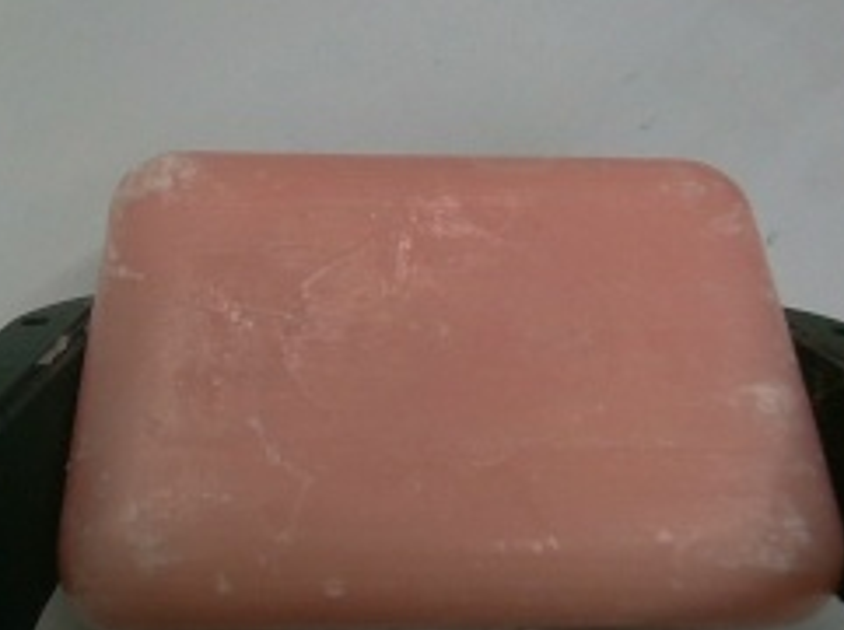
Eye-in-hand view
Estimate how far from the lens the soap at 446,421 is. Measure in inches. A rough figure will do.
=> 3
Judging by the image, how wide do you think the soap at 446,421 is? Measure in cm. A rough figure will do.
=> 5
